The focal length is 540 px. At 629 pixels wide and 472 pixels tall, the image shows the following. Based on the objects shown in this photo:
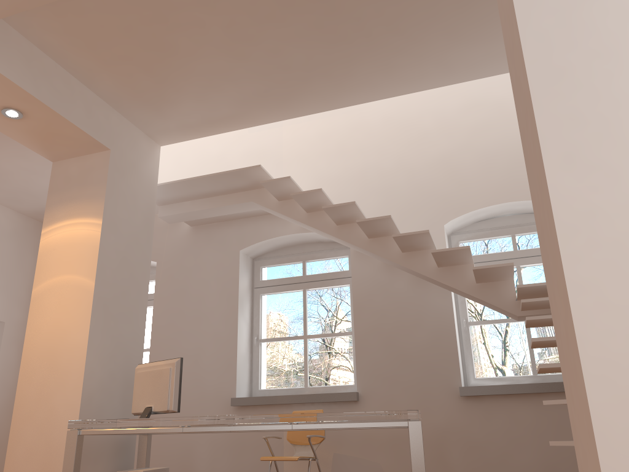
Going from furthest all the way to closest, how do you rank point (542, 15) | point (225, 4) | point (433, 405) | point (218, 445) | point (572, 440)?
point (218, 445) → point (433, 405) → point (572, 440) → point (225, 4) → point (542, 15)

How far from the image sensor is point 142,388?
401 cm

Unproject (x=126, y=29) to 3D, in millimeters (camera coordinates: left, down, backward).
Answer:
(1351, -1484, -3910)

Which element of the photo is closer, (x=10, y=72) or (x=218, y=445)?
(x=10, y=72)

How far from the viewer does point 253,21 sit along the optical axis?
12.7 feet

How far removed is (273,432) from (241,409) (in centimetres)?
43

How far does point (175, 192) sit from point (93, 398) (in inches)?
89.2

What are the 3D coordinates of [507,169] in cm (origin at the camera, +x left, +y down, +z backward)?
(-195, -67, -549)

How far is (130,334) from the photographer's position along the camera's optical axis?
465cm

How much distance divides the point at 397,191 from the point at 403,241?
134 cm

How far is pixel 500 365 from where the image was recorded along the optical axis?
22.6ft

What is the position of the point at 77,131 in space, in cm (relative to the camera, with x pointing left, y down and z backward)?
(193, -85, -443)

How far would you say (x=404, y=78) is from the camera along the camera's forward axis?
4.54 metres

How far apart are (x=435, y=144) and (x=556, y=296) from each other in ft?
14.8

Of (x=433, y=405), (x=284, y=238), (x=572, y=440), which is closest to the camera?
(x=572, y=440)

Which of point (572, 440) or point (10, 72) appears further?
point (572, 440)

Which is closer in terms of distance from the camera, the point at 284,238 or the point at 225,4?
the point at 225,4

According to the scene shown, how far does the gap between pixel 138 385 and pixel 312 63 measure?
280cm

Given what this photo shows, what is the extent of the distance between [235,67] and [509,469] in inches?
160

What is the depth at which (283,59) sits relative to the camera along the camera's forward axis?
4.27m

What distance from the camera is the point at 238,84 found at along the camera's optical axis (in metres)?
4.55

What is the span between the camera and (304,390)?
5.79 metres

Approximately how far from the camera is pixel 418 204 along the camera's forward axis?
5.69 m
